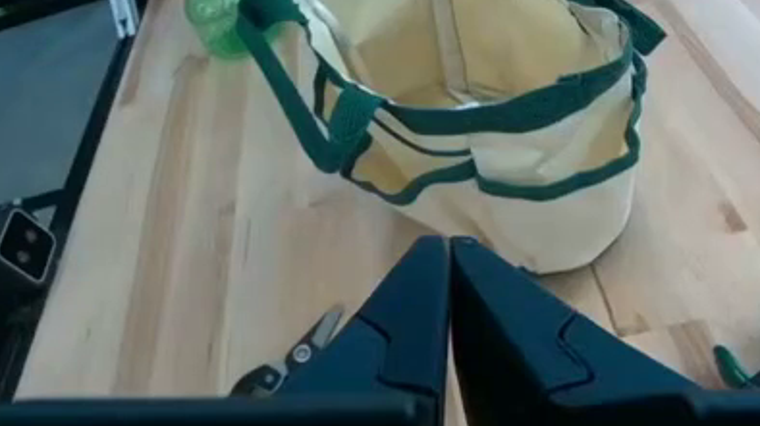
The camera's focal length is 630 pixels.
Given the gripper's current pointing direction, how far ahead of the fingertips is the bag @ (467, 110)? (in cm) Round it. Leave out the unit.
15
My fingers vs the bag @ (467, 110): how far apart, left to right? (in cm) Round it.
right: 2
